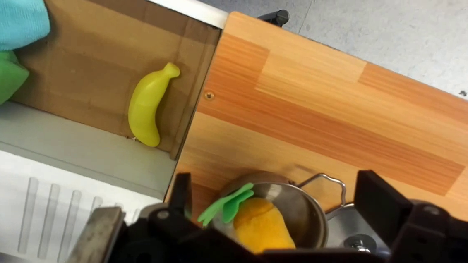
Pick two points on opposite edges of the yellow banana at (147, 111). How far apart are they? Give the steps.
Physical span ≈ 8.3 cm
Opposite edges: (139, 141), (160, 69)
Span in pixels = √((160 − 139)² + (141 − 69)²) = 75 px
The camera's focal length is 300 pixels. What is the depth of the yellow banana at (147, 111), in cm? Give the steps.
Depth = focal length × physical span / span in pixels = 300 × 8.3 / 75 = 33.2 cm
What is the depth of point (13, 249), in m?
0.285
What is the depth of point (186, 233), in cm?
9.5
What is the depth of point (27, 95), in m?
0.350
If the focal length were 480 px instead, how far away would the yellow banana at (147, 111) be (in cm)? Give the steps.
Depth = focal length × physical span / span in pixels = 480 × 8.3 / 75 = 53.1 cm
